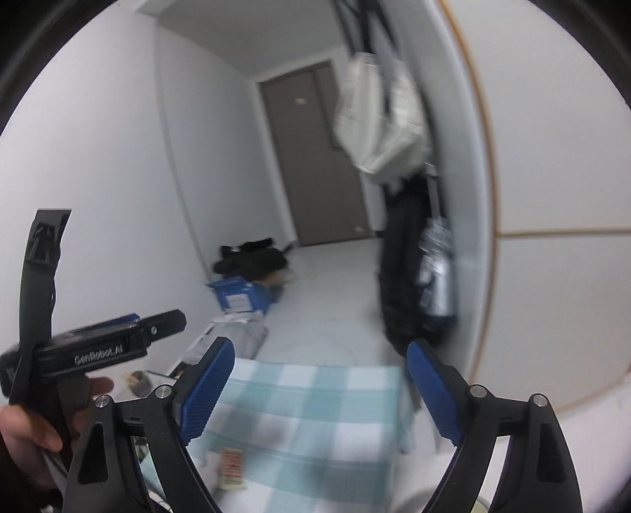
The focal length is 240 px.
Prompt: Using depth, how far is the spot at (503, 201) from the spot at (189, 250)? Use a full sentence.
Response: The spot at (503, 201) and the spot at (189, 250) sit about 150.9 cm from each other.

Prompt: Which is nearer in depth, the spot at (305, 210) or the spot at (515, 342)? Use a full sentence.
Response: When the spot at (305, 210) and the spot at (515, 342) are compared by distance to the camera, the closer is the spot at (515, 342).

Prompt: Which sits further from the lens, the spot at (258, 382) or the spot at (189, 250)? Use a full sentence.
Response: Of the spot at (189, 250) and the spot at (258, 382), the one with the larger depth is the spot at (189, 250).

